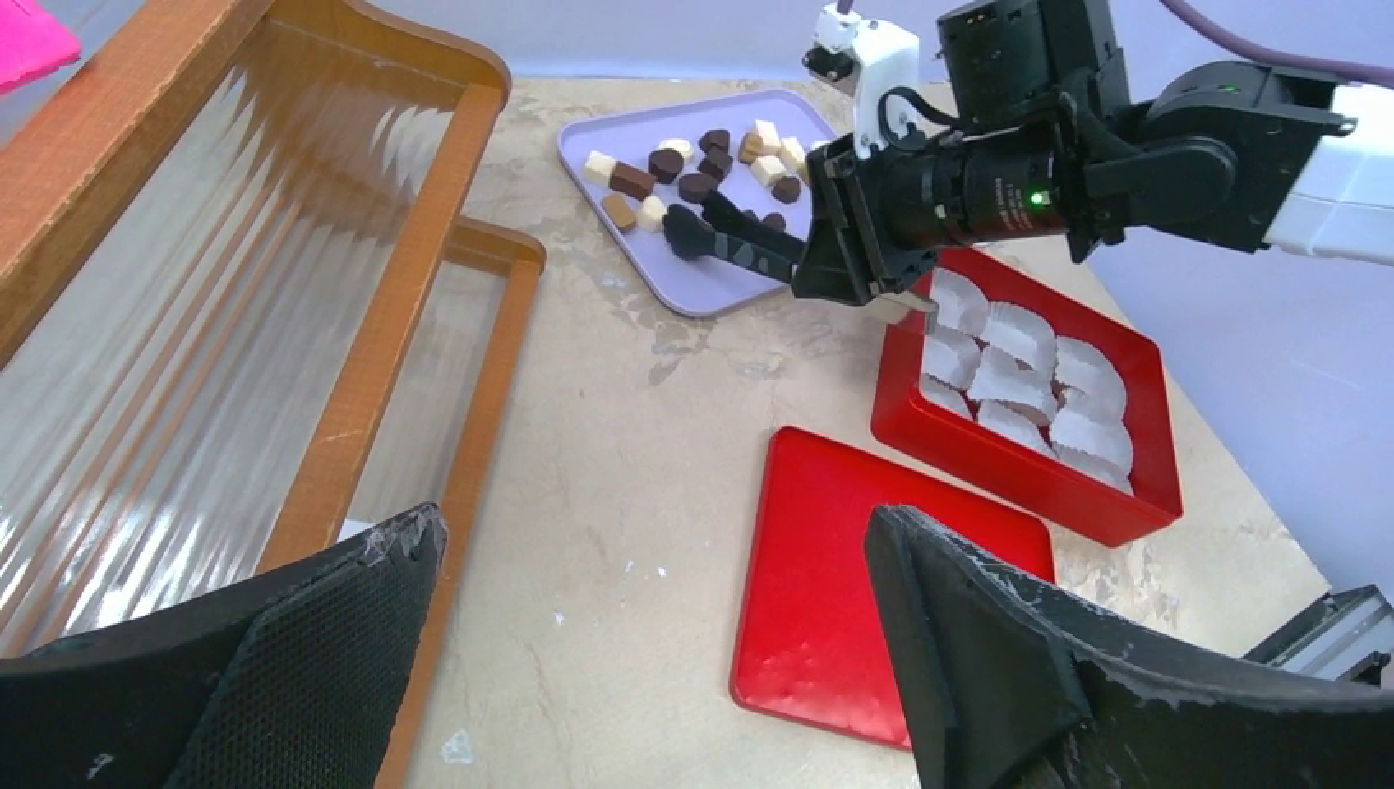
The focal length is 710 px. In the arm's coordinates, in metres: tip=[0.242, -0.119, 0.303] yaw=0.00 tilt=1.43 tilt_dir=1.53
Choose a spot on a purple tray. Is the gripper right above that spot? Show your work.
Purple tray: at (699, 286)
Spot straight below the gripper: (524, 735)
Error right in the picture ≈ 0.092 m
Error up in the picture ≈ 0.341 m
Picture right, in the arm's axes = (cos(yaw), sin(yaw)) = (cos(0.00), sin(0.00)) = (1.000, 0.000)
Picture up, in the arm's axes = (-sin(yaw), cos(yaw)) = (0.000, 1.000)
Move = error right × picture right + error up × picture up = 0.092 × (1.000, 0.000) + 0.341 × (0.000, 1.000) = (0.092, 0.341) m
Goal = tip + move = (0.242, -0.119) + (0.092, 0.341) = (0.334, 0.222) m
Distance to move = √(0.092² + 0.341²) = 0.353 m
Lined up (within 0.02 m)? 0.353 ≥ 0.02, so no
